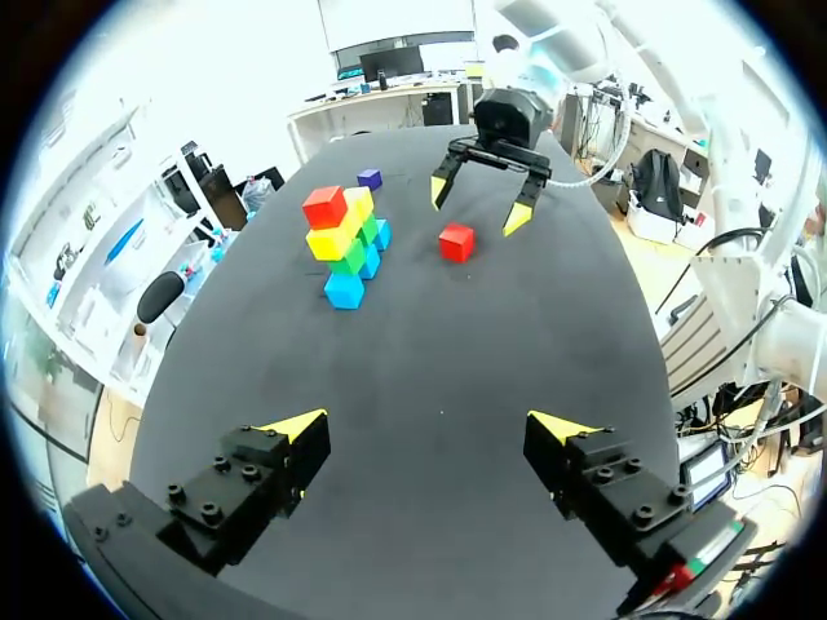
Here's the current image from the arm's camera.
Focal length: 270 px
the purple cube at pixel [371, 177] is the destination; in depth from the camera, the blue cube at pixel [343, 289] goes farther
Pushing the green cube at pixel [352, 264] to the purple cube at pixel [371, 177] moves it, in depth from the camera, farther
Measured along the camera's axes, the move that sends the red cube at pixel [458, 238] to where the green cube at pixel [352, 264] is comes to 0.112 meters to the left, 0.034 meters down and 0.029 meters back.
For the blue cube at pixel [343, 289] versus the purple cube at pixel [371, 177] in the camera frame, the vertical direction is down.
